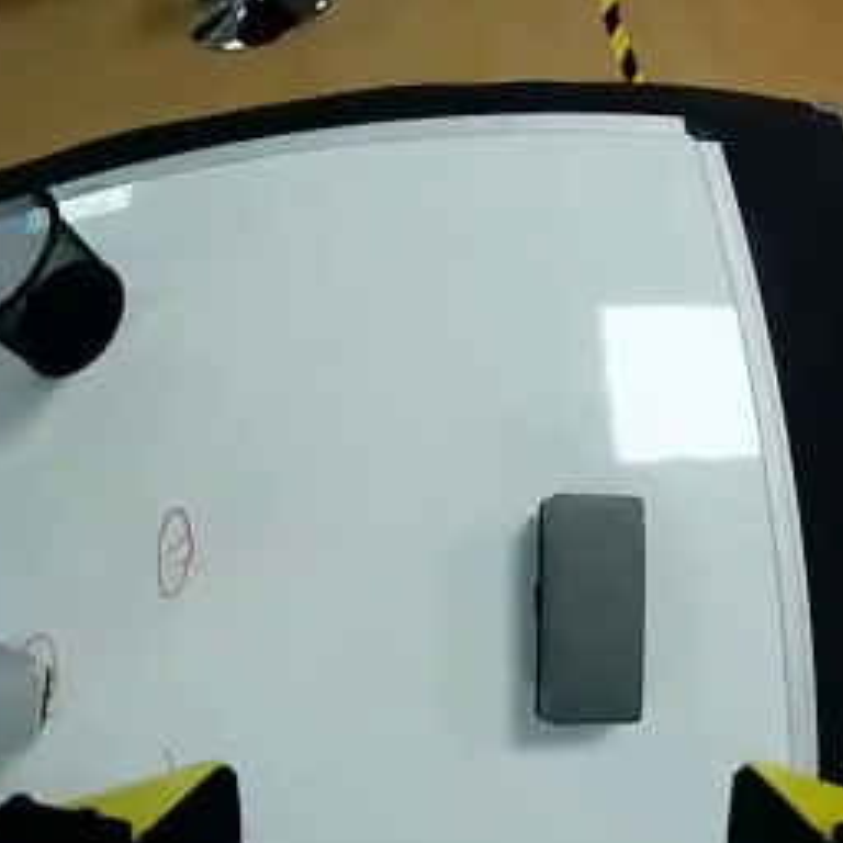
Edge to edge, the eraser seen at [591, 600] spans 0.053 m.
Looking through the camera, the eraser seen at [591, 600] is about 0.322 m away.
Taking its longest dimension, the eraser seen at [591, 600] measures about 0.109 m.
